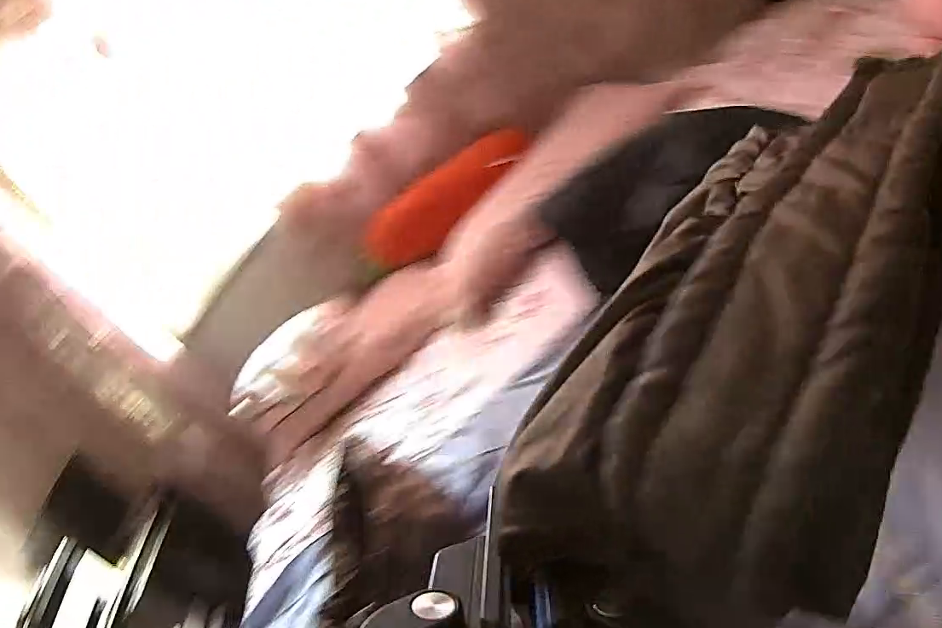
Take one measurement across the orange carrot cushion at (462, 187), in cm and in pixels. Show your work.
Physical size ≈ 53.2 cm
Edge pixels: (370, 260), (527, 137)
Size in pixels = √((527 − 370)² + (260 − 137)²) = 199 px
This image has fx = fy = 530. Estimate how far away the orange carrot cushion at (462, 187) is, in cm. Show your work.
Distance from the camera = focal length × physical size / size in pixels = 530 × 53.2 / 199 = 141.7 cm
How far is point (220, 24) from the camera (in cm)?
99.4
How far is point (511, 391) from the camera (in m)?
0.801
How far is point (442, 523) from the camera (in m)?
0.591
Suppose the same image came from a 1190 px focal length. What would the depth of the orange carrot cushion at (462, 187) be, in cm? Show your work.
Distance from the camera = focal length × physical size / size in pixels = 1190 × 53.2 / 199 = 318.1 cm
